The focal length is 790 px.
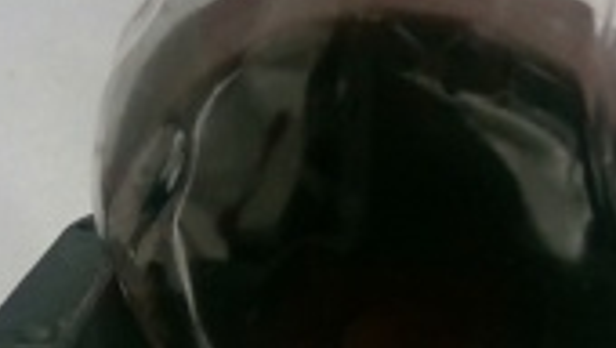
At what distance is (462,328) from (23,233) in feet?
0.560

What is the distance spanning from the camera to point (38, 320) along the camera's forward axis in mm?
73

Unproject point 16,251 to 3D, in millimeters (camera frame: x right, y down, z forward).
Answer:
(-77, 21, 209)

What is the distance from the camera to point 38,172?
22.1 centimetres

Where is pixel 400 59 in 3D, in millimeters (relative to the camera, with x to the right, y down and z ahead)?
(8, -9, 65)

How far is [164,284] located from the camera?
7.4cm

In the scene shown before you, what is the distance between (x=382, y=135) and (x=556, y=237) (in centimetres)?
1.7

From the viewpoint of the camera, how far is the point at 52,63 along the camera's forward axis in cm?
23.9

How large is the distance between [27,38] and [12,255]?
7.3 centimetres

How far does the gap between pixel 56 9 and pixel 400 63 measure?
0.684ft

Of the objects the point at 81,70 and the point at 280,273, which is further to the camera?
the point at 81,70

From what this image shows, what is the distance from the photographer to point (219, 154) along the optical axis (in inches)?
2.73

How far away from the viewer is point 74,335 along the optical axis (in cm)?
7.3

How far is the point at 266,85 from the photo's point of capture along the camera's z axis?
6.8 centimetres

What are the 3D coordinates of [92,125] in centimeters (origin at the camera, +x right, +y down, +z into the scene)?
(-6.2, -1.4, 22.8)

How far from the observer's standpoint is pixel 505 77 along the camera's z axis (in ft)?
0.215

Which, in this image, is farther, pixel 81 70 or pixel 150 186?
pixel 81 70

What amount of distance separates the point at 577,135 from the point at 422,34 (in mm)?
16

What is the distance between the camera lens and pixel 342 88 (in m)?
0.066

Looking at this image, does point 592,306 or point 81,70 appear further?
point 81,70
